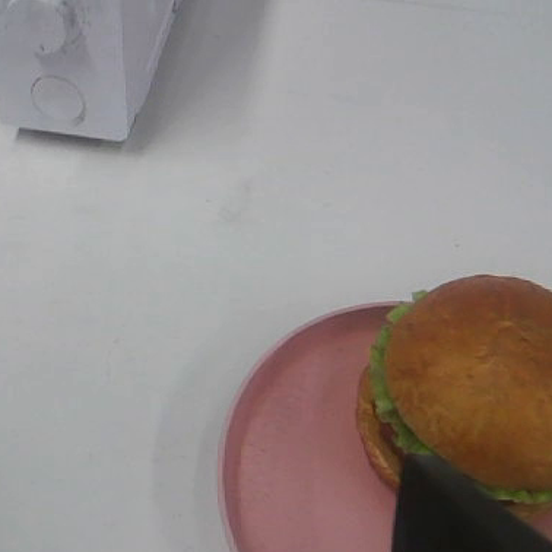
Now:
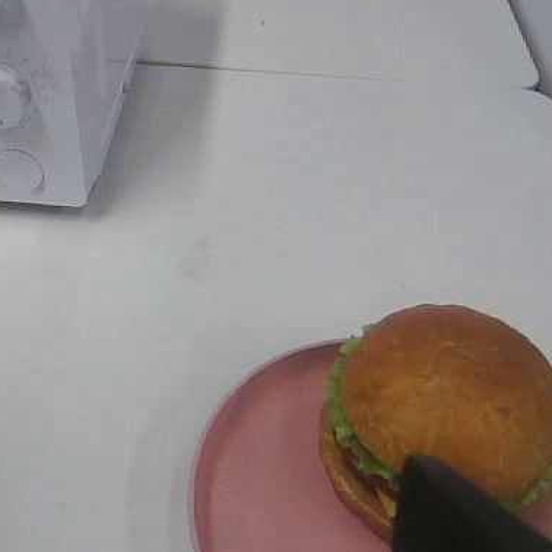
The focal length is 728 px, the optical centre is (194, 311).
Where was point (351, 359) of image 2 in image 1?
[399, 330]
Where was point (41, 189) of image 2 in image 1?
[81, 120]
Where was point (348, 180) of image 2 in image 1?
[407, 123]
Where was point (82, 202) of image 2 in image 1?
[123, 136]
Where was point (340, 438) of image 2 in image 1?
[380, 412]
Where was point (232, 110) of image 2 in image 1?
[288, 38]
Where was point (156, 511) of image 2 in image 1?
[184, 468]
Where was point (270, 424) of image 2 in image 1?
[307, 386]
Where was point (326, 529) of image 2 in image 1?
[357, 499]
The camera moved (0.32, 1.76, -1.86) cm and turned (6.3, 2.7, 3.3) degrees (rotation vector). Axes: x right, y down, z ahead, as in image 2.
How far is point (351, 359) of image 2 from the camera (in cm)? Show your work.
In image 1: (399, 330)
Lens distortion: small
Corrected for the turn = (399, 330) rotated by (-6.3, -2.7, -3.3) degrees = (367, 399)
Parallax in y = 399 − 359 = 40 px
Pixels from centre = 399 − 311 = 88 px
Depth = (focal length × move down − pixels from centre × move ahead) / parallax = (728 × 1.76 − 88 × (-1.86)) / 40 = (1281.28 − (-163.68)) / 40 = 1444.96 / 40 = 36.1 cm
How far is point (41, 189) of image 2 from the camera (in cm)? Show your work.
In image 1: (81, 120)
Lens distortion: small
Corrected for the turn = (81, 120) rotated by (-6.3, -2.7, -3.3) degrees = (40, 210)
Parallax in y = 210 − 189 = 21 px
Pixels from centre = 210 − 311 = -101 px
Depth = (focal length × move down − pixels from centre × move ahead) / parallax = (728 × 1.76 − (-101) × (-1.86)) / 21 = (1281.28 − 187.86) / 21 = 1093.42 / 21 = 52.1 cm
